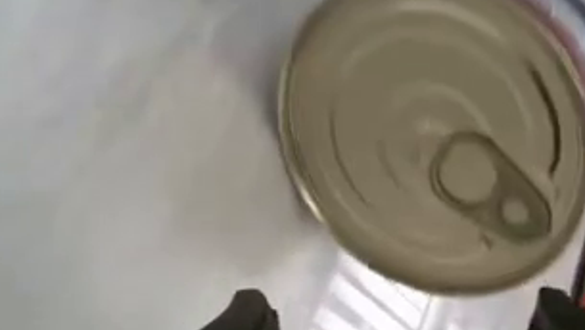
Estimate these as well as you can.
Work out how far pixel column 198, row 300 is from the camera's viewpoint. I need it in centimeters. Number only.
16.0

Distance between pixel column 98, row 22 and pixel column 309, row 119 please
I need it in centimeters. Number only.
5.8

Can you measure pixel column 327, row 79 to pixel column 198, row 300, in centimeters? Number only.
6.5

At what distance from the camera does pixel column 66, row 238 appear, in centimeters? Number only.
13.7

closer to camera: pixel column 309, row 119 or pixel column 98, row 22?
pixel column 98, row 22

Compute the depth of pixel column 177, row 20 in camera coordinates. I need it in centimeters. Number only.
15.8

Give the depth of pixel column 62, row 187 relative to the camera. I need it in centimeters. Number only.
13.7

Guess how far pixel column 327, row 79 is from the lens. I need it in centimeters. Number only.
16.1

